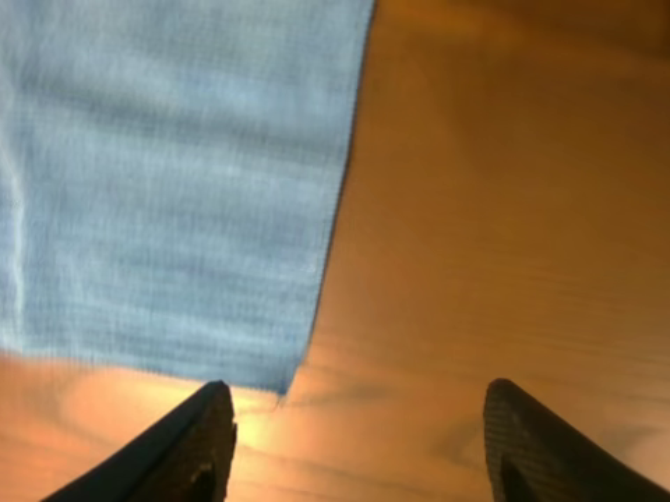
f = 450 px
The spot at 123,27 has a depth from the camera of 21.3 cm.
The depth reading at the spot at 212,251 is 23.9 cm.
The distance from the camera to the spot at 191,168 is 22.8 cm.
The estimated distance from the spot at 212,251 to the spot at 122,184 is 5.6 cm.
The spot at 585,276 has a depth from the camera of 23.4 cm.
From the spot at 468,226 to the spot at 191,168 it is 14.3 cm.
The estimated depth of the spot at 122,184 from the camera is 23.2 cm.
